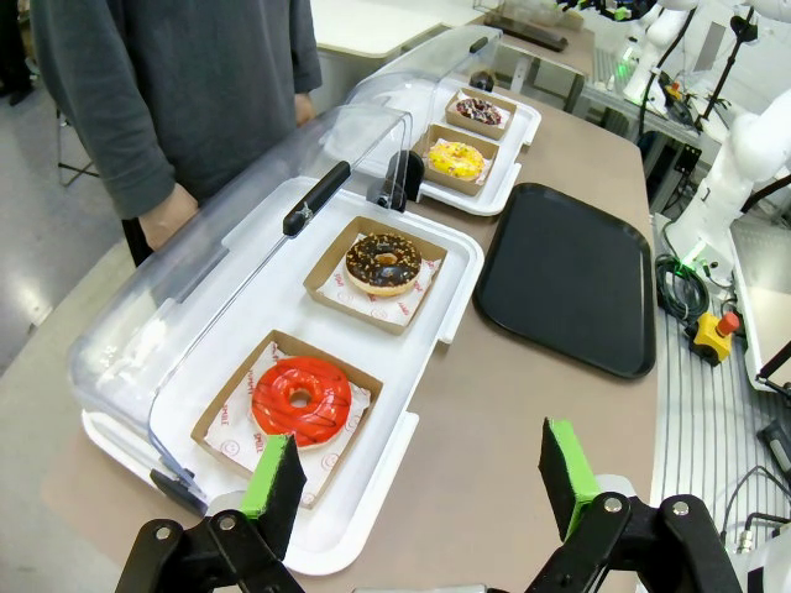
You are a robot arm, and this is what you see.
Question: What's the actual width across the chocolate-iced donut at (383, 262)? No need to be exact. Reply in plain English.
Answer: The breadth of the chocolate-iced donut at (383, 262) is about 9 centimeters.

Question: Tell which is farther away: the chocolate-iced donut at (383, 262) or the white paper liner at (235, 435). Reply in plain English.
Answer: Of the chocolate-iced donut at (383, 262) and the white paper liner at (235, 435), the one sitting further away is the chocolate-iced donut.

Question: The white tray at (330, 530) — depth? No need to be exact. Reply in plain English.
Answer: The white tray at (330, 530) is at a depth of 36 centimeters.

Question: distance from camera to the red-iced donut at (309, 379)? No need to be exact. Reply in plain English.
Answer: Measured from the camera, the red-iced donut at (309, 379) is 42 centimeters away.

